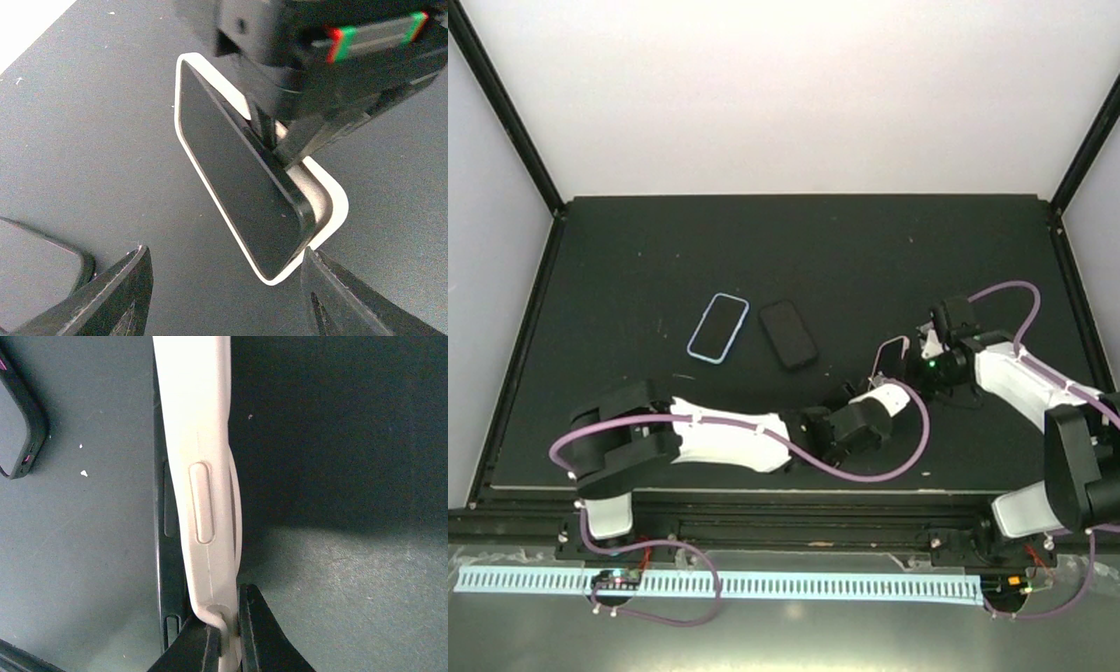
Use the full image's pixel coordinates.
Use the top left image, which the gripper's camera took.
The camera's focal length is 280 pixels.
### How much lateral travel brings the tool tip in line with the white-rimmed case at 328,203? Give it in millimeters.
Roughly 48 mm to the right.

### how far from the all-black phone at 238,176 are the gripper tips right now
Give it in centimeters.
6.9 cm away.

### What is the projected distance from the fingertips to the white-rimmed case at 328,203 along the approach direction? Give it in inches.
1.5 in or so.

